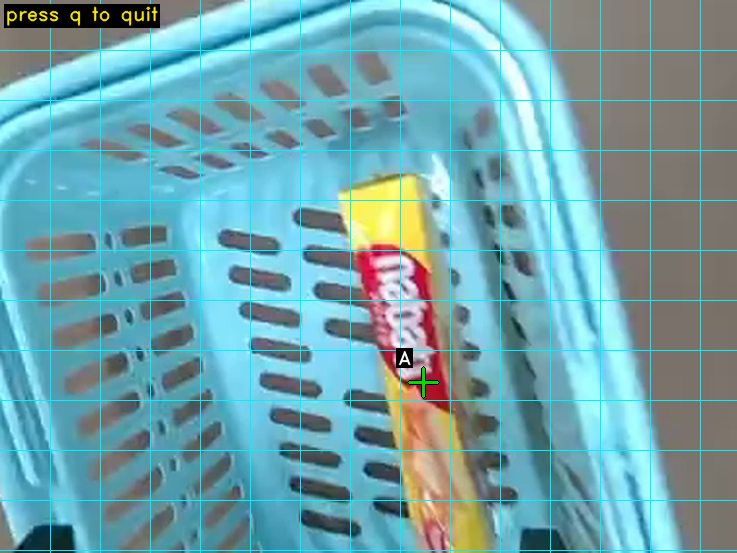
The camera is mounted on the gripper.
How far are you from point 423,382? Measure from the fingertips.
0.19 m.

